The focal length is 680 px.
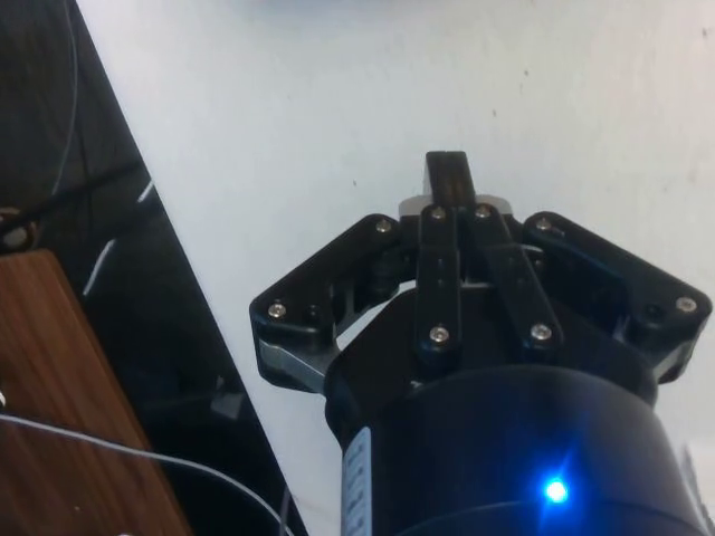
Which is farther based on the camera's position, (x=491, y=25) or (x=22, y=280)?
(x=22, y=280)

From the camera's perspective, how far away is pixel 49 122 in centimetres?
159.0

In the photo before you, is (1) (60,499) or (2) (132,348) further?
(2) (132,348)

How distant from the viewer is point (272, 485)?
191.8cm

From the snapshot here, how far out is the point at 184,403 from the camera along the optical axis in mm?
1883

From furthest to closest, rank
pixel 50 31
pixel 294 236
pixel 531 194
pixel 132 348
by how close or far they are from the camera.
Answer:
pixel 132 348 → pixel 50 31 → pixel 294 236 → pixel 531 194

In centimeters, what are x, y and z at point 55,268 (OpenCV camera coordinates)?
(-32.0, -1.2, 72.0)

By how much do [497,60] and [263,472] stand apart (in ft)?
5.455

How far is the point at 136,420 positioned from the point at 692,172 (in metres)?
0.634

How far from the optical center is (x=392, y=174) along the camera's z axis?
49.8cm

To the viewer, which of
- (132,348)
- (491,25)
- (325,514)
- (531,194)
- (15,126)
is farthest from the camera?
(132,348)

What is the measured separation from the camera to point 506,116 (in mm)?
452

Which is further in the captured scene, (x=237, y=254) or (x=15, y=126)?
(x=15, y=126)

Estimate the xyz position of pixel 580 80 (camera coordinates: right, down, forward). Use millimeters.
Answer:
(138, -124, 427)

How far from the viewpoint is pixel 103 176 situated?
128.7 cm

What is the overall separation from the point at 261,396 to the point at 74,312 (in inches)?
9.62

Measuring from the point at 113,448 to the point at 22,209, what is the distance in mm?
1168

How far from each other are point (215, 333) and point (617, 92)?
1424mm

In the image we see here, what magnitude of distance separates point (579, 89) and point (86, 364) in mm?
596

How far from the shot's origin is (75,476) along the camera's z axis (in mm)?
866

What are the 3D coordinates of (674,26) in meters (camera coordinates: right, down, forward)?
(0.182, -0.147, 0.397)

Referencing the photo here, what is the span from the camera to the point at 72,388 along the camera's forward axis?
79.1 cm

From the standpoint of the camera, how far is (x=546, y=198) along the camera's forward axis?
468 mm
